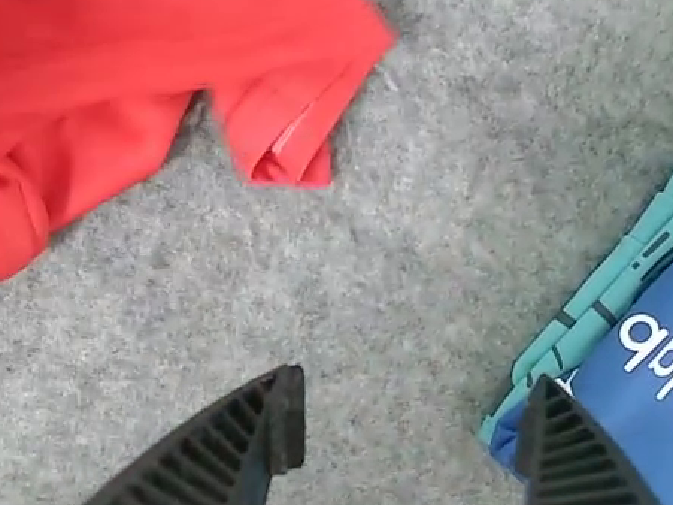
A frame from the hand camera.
[request] The spot at x=403, y=271 from the spot at x=123, y=54, distance, in mm? Leave out the unit.
[reply] 124
[request] how far apart the spot at x=491, y=189 and the spot at x=149, y=363
Measure in mm. Leave out the unit.
[reply] 147
[request] Distance of the spot at x=317, y=253 from camera < 100 mm? Write 1 for yes and 0 for no.
[reply] 0
[request] Could you estimate how far the spot at x=451, y=230 is from the camera, in mm? Leave out the unit.
[reply] 258
[request] Need the farther of the spot at x=320, y=457 and the spot at x=123, y=54 from the camera.
[reply] spot at x=320, y=457
[request] Distance of the spot at x=149, y=363 from the lens, in mm? Leave out the unit.
[reply] 259
